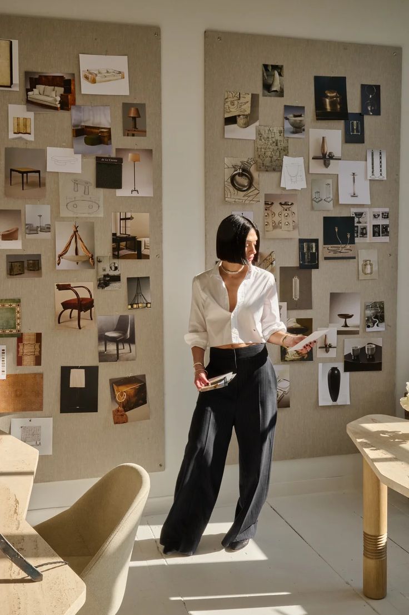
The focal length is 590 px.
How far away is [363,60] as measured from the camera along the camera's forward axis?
140 inches

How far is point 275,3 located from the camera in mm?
3385

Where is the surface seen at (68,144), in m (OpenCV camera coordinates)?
(-0.72, -0.86, 3.15)

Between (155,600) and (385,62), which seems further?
(385,62)

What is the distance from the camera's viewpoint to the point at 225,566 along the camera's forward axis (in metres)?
2.82

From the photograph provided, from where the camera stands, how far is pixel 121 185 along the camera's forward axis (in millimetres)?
3230

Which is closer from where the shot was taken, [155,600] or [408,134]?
[155,600]

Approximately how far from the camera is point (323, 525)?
3.25 meters

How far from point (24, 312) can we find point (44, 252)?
0.34m

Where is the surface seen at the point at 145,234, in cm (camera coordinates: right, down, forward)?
(-33, -41, 329)

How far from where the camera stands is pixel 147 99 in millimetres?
3232

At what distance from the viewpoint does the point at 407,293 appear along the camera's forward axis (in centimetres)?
373

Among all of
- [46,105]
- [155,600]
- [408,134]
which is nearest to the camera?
[155,600]

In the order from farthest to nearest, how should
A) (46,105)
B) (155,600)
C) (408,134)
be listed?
1. (408,134)
2. (46,105)
3. (155,600)

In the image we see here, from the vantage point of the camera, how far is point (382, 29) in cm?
358

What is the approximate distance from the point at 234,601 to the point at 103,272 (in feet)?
5.75

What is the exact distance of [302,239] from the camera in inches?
139

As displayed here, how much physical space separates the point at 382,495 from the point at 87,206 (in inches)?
80.5

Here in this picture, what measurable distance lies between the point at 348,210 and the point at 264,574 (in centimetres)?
210

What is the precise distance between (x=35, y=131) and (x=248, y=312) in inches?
57.7

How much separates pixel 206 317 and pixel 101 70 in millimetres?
1436

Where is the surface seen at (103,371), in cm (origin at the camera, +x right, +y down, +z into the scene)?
(-56, 35, 329)

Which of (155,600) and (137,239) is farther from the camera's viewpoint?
(137,239)
